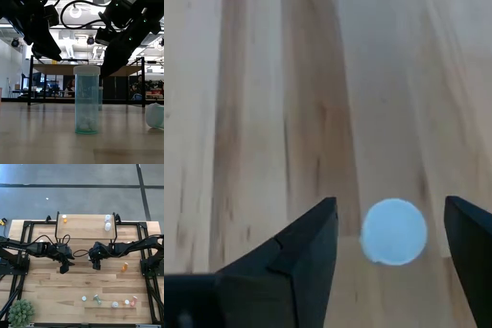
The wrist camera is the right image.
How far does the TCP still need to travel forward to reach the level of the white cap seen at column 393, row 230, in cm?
1.0 centimeters
